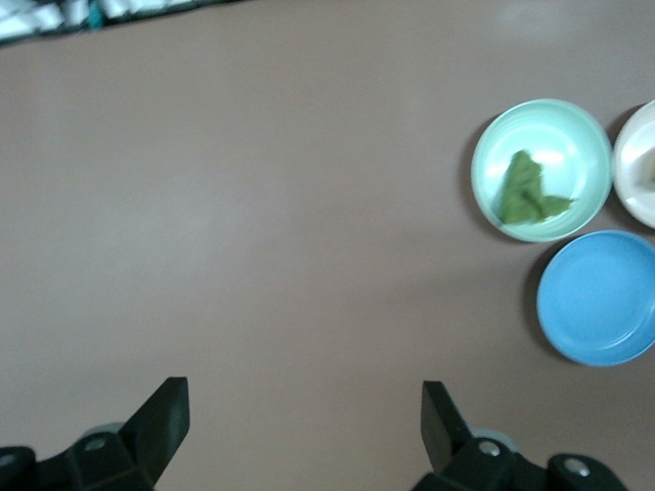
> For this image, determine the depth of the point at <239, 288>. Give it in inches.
23.0 inches
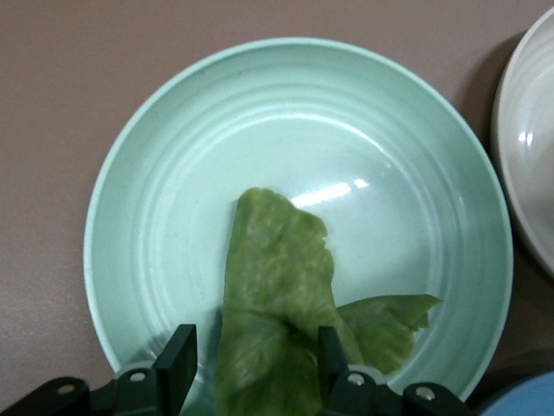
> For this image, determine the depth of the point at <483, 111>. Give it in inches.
8.9 inches
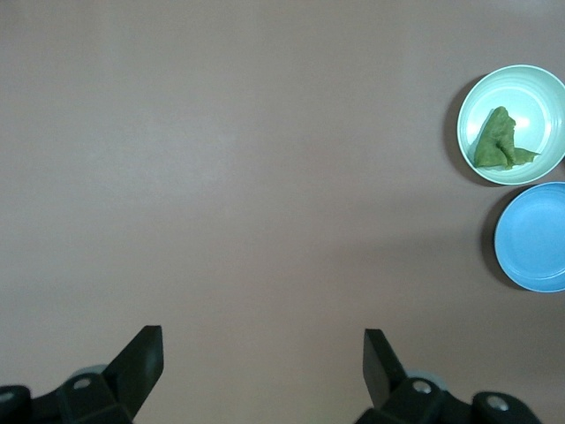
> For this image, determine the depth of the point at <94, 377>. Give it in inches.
4.4 inches
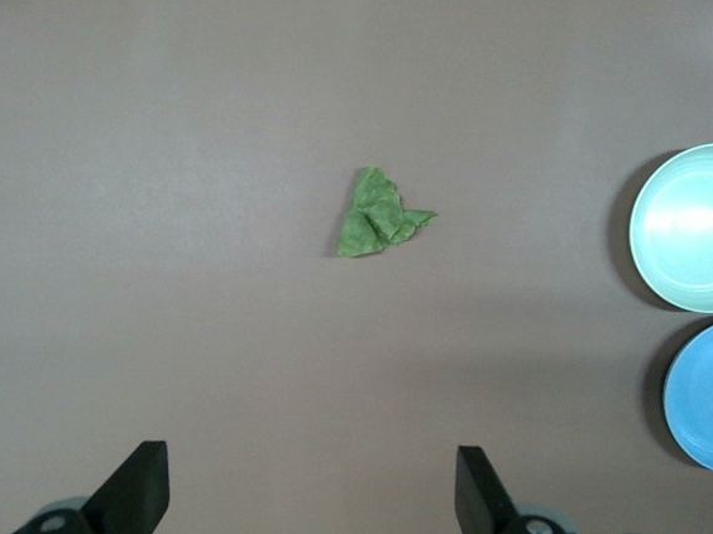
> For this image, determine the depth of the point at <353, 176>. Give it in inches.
23.8 inches
